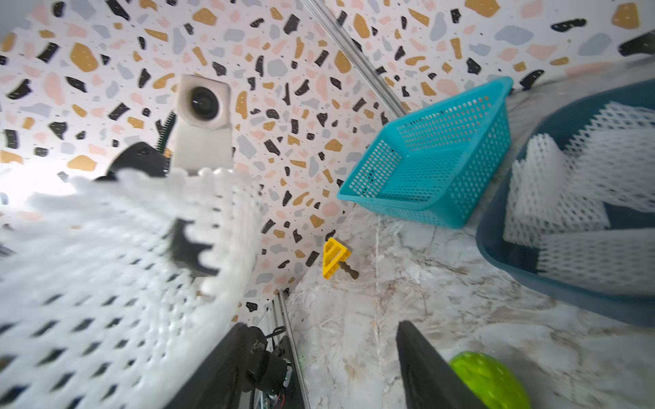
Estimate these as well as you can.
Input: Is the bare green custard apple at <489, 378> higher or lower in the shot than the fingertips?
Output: lower
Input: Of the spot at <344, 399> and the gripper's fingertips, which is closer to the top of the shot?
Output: the gripper's fingertips
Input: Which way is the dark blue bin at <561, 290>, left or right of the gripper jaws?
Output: right
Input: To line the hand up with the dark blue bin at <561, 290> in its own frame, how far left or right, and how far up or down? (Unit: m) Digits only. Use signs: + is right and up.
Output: (+0.217, -0.073)
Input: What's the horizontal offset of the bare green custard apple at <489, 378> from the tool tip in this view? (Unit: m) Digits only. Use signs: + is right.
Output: +0.148
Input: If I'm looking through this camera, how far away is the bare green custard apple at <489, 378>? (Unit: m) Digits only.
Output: 0.204
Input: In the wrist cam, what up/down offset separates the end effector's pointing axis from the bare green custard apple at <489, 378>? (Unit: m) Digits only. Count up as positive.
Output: -0.134
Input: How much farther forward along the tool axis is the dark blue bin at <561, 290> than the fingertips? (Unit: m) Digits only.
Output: 0.093
